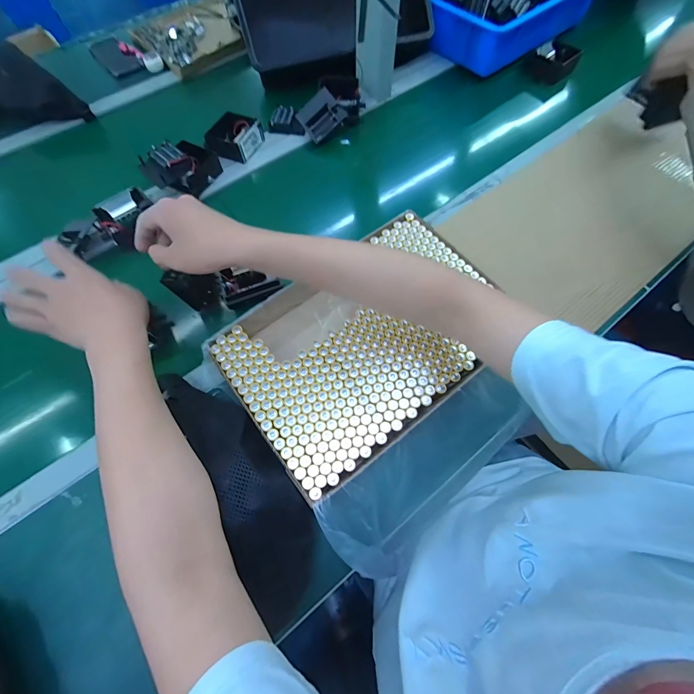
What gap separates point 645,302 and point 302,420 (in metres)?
0.83

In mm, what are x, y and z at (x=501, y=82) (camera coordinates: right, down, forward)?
(368, -631, 755)

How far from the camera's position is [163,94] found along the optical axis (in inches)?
30.27

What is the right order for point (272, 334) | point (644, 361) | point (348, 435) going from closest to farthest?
point (644, 361)
point (348, 435)
point (272, 334)

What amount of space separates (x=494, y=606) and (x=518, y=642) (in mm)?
59

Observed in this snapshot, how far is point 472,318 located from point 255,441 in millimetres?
276

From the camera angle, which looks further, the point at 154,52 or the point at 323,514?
the point at 154,52

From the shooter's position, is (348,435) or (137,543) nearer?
(137,543)

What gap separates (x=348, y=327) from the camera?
17.14 inches

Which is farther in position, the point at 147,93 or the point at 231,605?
the point at 147,93

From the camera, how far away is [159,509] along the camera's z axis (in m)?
0.27

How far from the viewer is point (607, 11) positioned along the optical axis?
1.07 m

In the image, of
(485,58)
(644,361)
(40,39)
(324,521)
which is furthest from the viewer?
(40,39)

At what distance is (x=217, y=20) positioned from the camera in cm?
84.7

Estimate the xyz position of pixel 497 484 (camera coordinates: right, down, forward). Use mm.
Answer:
(225, 205, 473)

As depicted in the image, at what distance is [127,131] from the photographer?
2.513ft

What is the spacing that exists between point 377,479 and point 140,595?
23.6 centimetres

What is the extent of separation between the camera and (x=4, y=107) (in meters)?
0.67

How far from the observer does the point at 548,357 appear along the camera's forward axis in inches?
10.07

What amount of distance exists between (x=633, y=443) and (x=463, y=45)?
0.87m

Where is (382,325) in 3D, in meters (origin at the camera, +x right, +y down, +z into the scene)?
(0.050, -0.030, 0.436)

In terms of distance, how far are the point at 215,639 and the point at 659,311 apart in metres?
0.98

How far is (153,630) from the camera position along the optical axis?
23.1 cm
